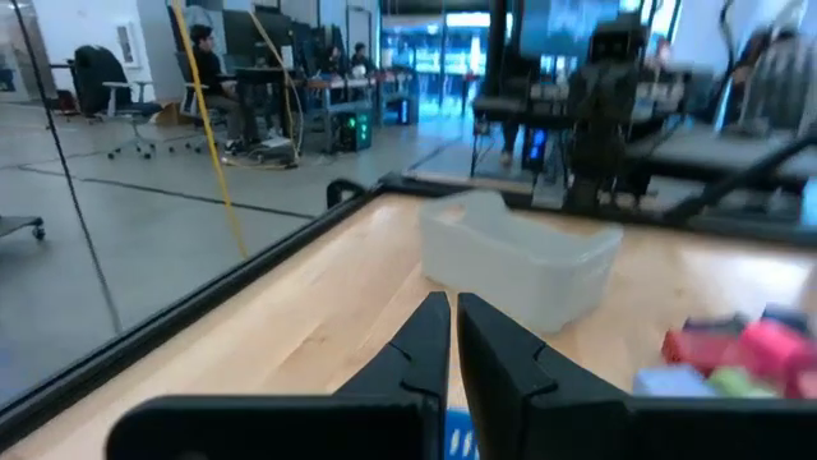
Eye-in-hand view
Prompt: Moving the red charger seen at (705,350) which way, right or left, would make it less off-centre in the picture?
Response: left

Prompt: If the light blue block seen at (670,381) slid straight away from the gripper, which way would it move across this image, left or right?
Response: right

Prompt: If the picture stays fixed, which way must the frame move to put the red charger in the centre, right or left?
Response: right

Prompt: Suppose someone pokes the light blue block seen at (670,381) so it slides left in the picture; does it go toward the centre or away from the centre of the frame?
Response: toward the centre

